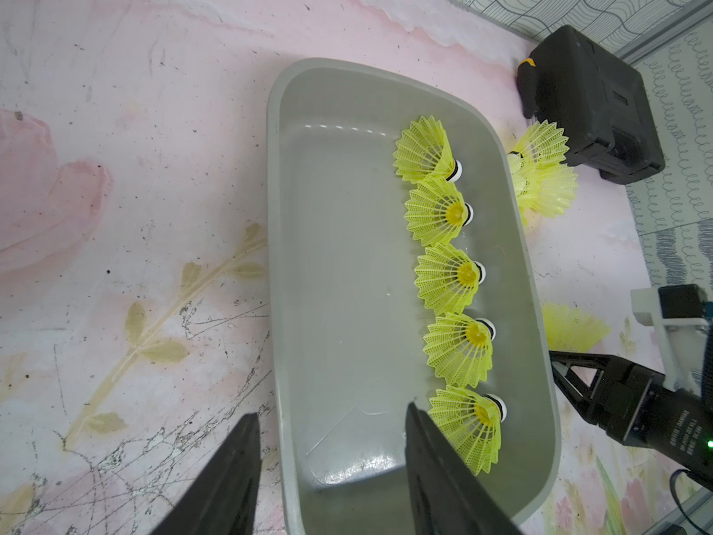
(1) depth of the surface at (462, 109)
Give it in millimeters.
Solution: 309
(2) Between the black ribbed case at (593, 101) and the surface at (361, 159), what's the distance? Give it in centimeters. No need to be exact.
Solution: 38
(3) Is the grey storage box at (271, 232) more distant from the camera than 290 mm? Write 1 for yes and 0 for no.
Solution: 0
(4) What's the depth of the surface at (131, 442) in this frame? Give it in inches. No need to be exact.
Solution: 7
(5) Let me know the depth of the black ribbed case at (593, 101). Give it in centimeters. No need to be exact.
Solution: 45
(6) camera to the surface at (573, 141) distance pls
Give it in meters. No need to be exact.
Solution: 0.45
